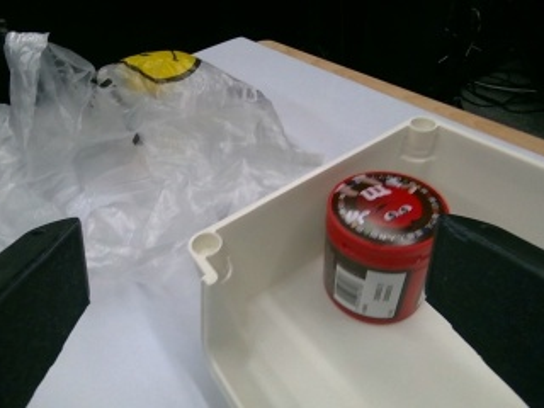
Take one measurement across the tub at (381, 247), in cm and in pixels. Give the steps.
Real size ≈ 9.6 cm
Edges: (352, 317), (398, 173)
Size in pixels = √((398 − 352)² + (317 − 173)²) = 151 px
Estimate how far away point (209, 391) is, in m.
0.23
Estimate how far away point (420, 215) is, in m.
0.20
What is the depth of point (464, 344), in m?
0.22
